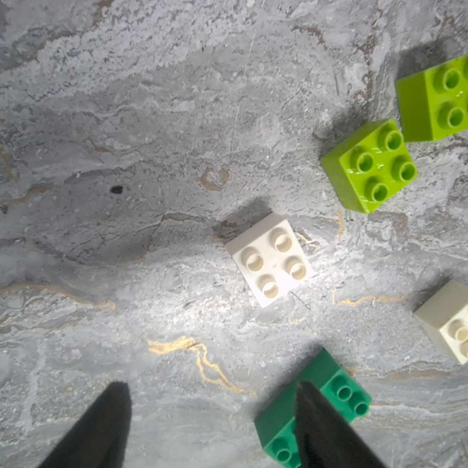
<question>sideways + vertical offset from gripper axis to the lime brick at pixel (446, 98)
1: left 0.111 meters / up 0.082 meters
2: right 0.111 meters / down 0.082 meters
3: right 0.111 meters / up 0.082 meters
4: left 0.111 meters / down 0.082 meters</question>
<answer>3: right 0.111 meters / up 0.082 meters</answer>
<question>Still short of the lime brick at pixel (446, 98) after the jaws advance 0.05 meters straight ahead?
1: Yes
2: No</question>
<answer>1: Yes</answer>
